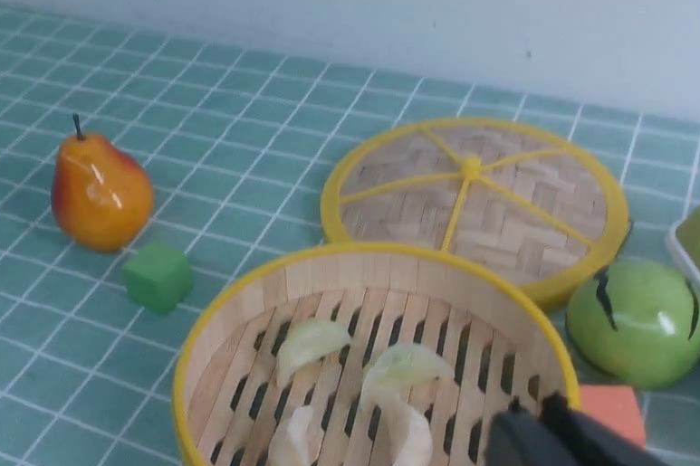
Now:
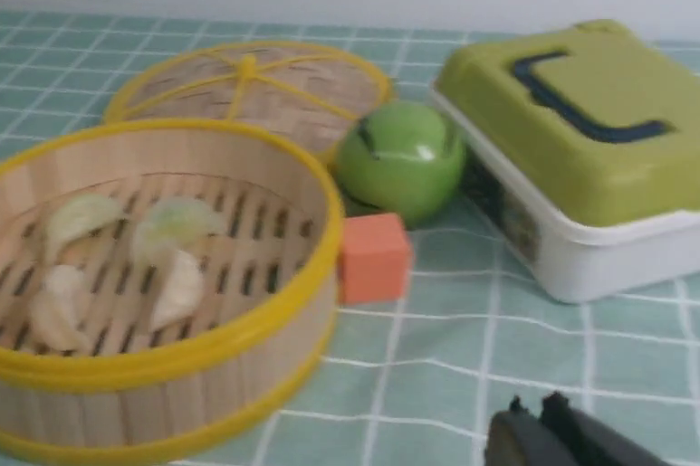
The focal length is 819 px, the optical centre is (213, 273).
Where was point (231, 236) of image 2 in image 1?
[456, 381]
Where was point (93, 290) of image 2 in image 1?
[323, 425]
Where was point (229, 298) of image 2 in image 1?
[456, 461]
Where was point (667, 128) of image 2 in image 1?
out of view
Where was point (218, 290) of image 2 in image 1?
[445, 449]
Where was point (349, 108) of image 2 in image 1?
[577, 226]
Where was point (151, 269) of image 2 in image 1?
[378, 410]
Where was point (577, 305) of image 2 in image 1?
out of view
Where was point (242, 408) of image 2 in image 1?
out of view
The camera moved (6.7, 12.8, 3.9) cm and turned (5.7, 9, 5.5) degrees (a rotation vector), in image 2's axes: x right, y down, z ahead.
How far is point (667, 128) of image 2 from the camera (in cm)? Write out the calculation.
Same point in image 1: out of view, so can't triangulate
Depth ≈ 41.7 cm
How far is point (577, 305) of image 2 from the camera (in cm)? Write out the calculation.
Same point in image 1: out of view, so can't triangulate
Depth ≈ 44.6 cm
